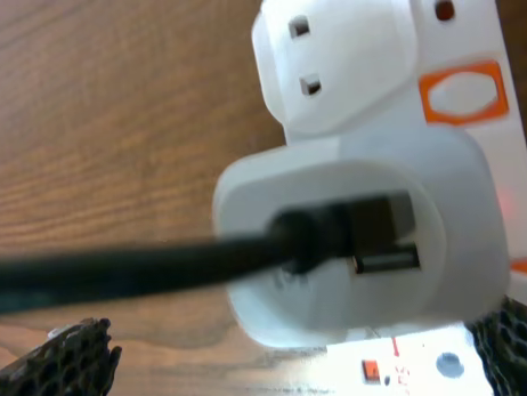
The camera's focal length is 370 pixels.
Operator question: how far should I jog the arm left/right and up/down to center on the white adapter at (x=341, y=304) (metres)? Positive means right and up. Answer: 0.01, 0.02
